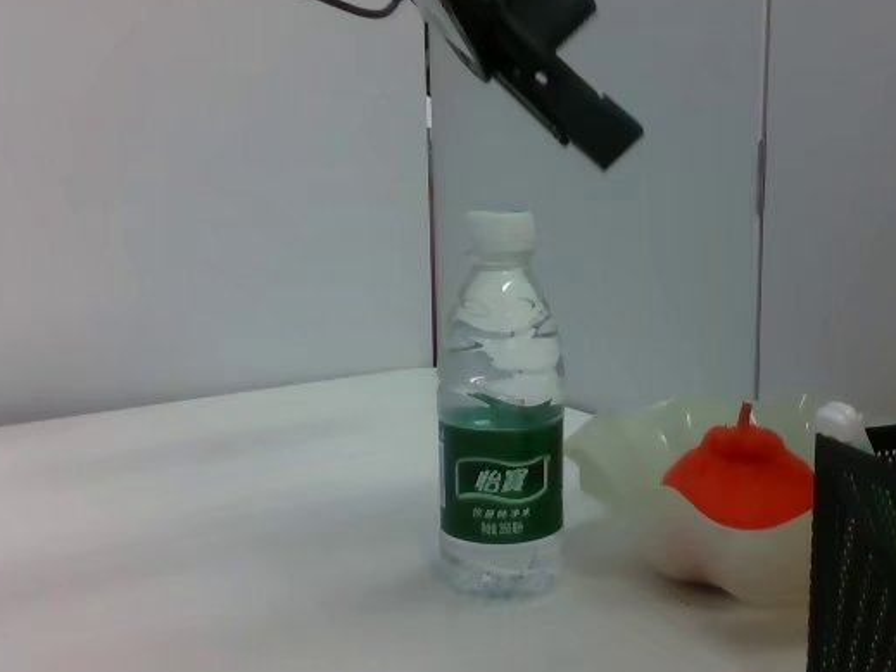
Question: What length does the bottle located at (503, 417) have?
Answer: 6.9 inches

Question: Tell me how wide the bottle located at (503, 417) is.
Answer: 2.3 inches

Question: Find the distance between the orange located at (744, 475) and the camera.
Answer: 19.5 inches

